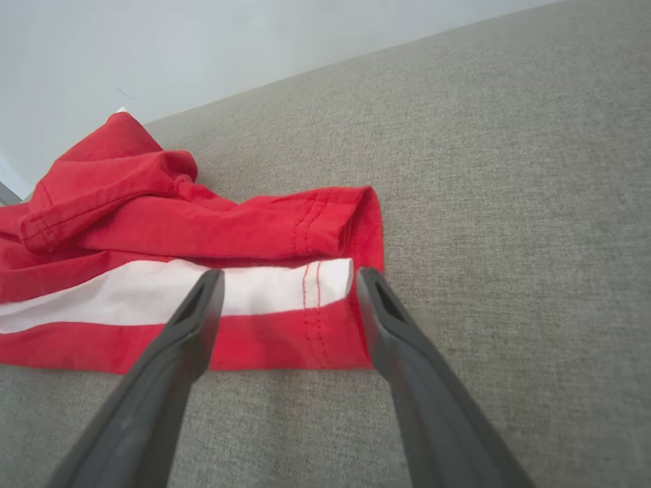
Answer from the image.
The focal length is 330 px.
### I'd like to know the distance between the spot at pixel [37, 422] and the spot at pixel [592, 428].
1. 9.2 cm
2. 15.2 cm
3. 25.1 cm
3

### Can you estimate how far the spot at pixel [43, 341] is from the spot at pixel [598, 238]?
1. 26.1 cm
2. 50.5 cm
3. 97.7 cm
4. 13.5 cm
1

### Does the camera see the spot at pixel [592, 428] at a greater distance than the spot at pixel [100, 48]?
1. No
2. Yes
1

